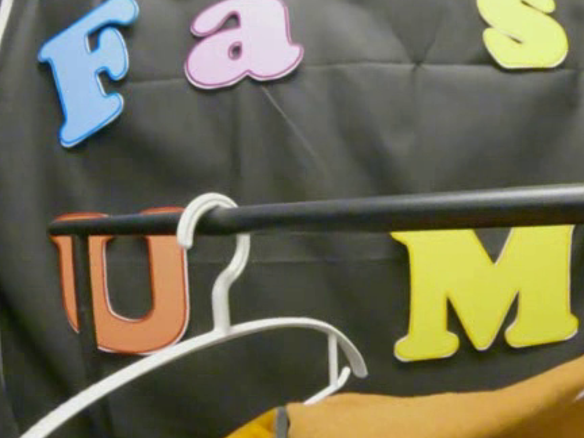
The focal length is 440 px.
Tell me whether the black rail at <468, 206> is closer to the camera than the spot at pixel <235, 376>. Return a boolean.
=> True
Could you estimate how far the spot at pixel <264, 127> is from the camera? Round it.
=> It's 68 centimetres away.
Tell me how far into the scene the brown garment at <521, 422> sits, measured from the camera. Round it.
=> Estimated at 12 centimetres.
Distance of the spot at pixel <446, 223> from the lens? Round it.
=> Looks like 17 centimetres.
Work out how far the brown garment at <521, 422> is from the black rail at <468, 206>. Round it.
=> Roughly 9 centimetres in a straight line.
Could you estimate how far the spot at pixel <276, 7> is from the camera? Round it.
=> About 68 centimetres from the camera.
